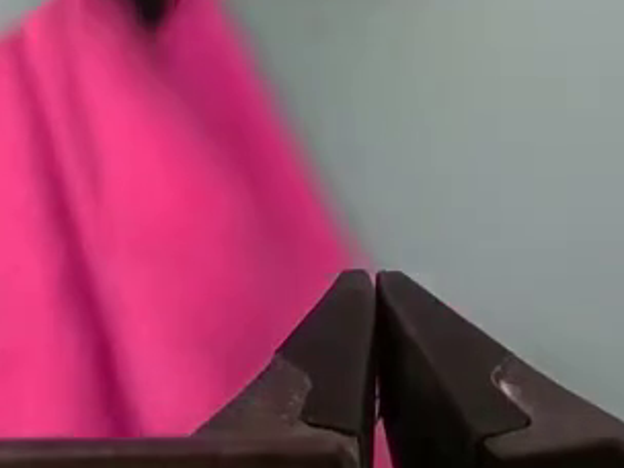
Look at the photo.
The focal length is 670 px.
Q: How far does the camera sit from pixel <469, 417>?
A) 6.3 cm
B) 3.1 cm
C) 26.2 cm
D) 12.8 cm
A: A
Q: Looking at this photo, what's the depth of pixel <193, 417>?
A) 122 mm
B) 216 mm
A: B
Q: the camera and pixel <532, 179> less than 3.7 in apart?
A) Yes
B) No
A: B
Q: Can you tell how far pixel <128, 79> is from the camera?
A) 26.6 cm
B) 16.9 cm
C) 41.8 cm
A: A
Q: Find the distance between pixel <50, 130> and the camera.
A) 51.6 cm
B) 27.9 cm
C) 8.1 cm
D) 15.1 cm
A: B
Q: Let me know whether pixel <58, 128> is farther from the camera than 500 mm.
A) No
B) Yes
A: A
